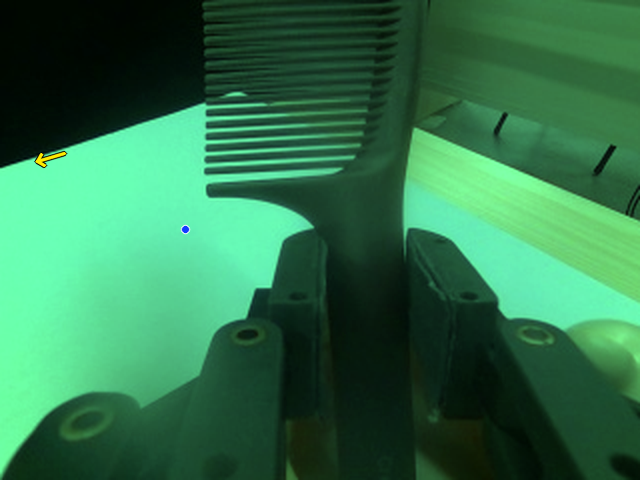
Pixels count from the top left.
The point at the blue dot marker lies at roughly 26.3 centimetres from the camera.
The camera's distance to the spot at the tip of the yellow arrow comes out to 34.2 centimetres.
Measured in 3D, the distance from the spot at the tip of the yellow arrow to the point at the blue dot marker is 17.0 centimetres.
